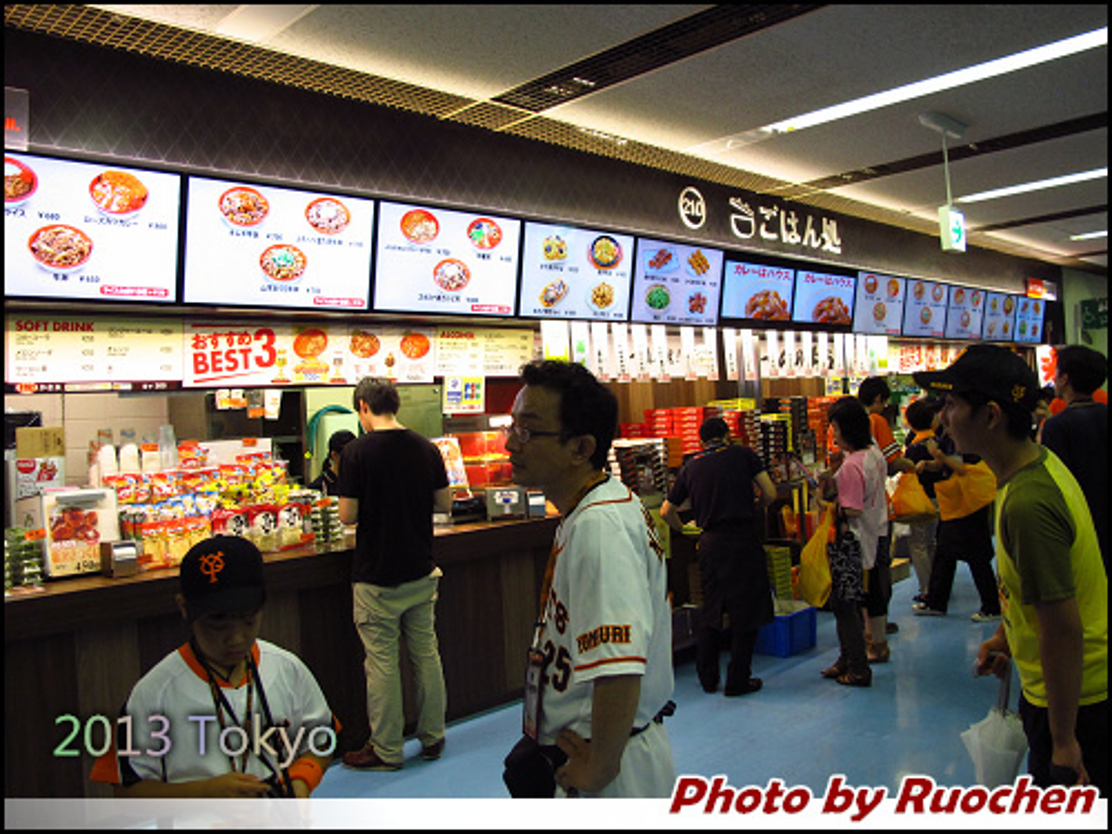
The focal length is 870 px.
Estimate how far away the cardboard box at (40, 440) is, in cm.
430.1
